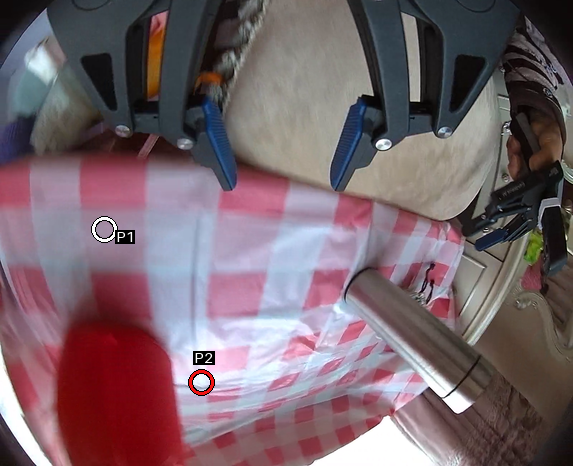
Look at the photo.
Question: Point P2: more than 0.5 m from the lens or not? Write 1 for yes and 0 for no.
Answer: 0

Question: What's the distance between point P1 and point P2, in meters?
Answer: 0.234

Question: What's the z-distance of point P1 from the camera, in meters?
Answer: 0.123

